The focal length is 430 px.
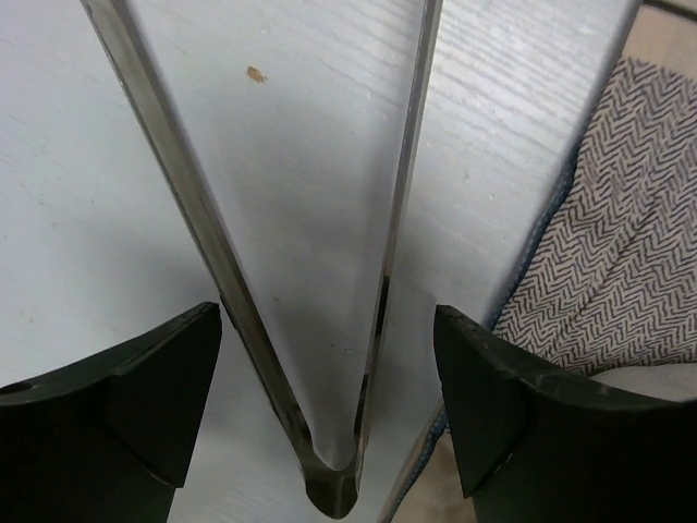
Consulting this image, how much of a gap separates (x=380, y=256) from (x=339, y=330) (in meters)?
0.034

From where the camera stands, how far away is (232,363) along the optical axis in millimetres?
175

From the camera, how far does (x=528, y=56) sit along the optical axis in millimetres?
129

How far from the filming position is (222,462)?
191 mm

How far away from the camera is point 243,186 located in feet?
0.500

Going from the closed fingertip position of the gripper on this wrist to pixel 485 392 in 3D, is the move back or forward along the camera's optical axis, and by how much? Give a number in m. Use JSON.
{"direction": "back", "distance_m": 0.055}

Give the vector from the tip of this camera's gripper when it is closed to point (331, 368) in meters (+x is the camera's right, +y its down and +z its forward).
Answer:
(0.002, 0.024, 0.021)

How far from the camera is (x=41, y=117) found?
0.153 meters

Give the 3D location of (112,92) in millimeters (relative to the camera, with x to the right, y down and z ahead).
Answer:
(-79, -60, 147)

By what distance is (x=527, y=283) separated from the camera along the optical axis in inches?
5.69

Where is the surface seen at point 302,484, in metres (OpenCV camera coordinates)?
(-0.017, 0.097, 0.189)

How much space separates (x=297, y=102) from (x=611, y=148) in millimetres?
100

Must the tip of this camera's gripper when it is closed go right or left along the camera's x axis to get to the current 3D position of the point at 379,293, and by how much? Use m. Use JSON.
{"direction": "right", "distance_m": 0.020}

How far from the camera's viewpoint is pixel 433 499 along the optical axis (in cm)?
17.9

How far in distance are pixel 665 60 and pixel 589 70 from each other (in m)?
0.019

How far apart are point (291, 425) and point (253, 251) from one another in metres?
0.077

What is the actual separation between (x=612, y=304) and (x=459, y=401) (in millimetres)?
69

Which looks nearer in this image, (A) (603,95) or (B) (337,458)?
(A) (603,95)

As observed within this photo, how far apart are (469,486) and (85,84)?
0.574 feet

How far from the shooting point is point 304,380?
0.569ft

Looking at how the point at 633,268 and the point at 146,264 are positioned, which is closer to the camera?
the point at 633,268

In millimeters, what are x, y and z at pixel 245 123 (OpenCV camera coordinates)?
(-32, -48, 146)

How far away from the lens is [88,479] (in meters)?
0.074

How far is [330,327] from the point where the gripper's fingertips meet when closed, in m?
0.017

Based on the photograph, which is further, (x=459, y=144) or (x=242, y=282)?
(x=242, y=282)
